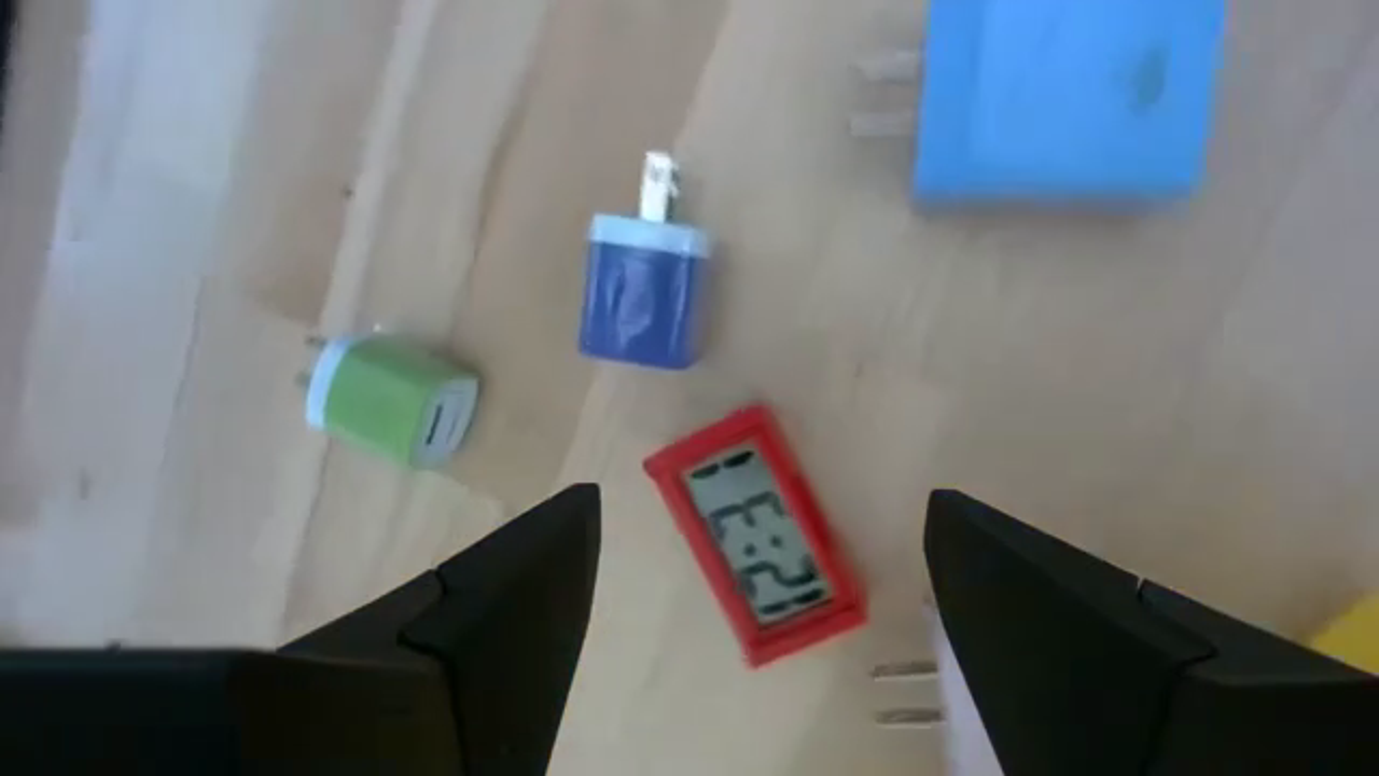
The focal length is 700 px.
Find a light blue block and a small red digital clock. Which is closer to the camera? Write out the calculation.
Light blue block: pixel (1069, 82), depth: about 14.3 cm
Small red digital clock: pixel (729, 477), depth: about 18.3 cm
Compare the depths: 14.3 < 18.3
Answer: light blue block
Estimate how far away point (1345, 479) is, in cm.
16.1
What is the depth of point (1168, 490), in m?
0.17
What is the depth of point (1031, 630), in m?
0.08
